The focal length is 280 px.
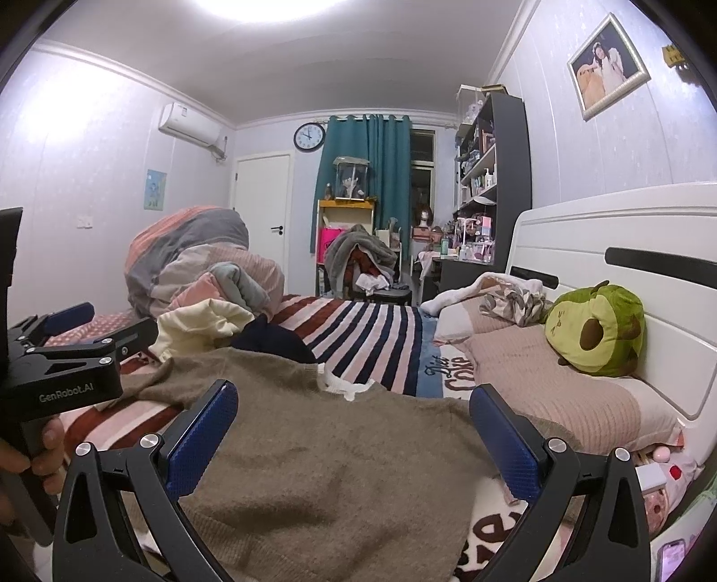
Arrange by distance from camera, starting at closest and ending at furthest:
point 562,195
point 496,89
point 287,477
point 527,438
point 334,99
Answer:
point 527,438, point 287,477, point 562,195, point 496,89, point 334,99

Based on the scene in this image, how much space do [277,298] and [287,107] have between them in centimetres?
305.2

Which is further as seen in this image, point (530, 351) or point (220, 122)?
point (220, 122)

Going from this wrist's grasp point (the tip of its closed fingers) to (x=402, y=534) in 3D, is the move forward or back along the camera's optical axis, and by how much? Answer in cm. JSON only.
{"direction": "forward", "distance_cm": 11.0}

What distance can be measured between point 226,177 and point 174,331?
3.429 m

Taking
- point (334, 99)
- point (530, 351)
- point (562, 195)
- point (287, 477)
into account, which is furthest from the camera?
point (334, 99)

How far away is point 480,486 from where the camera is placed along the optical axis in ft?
1.045

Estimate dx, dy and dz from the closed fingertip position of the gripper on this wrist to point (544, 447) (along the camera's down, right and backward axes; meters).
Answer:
(0.008, 0.059, 0.067)

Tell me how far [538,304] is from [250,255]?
0.999 metres

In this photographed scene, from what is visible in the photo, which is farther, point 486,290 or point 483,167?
point 483,167

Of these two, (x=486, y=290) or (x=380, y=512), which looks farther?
(x=486, y=290)

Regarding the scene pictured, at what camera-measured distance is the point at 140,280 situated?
74.7cm

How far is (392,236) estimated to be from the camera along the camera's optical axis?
2923 millimetres

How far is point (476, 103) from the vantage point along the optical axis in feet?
6.207

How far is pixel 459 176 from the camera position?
249.9 cm

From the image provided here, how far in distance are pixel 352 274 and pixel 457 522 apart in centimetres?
208.4

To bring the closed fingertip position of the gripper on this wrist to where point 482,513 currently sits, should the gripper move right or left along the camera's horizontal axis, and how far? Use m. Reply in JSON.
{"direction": "right", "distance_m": 0.179}

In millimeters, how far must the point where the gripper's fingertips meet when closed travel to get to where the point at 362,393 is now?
490

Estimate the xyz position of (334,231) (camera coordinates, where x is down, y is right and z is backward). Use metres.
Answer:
(-0.791, -0.188, -2.903)

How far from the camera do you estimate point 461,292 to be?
1213 mm

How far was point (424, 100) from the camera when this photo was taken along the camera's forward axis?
2.424 m

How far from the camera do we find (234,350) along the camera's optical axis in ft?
1.877

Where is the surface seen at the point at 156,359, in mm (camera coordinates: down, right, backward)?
(145, -521, -592)

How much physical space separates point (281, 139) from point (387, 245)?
2.004 metres

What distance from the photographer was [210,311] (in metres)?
0.603

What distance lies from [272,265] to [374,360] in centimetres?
50.1

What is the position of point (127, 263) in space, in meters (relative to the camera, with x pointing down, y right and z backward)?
(-0.164, -0.886, -0.814)
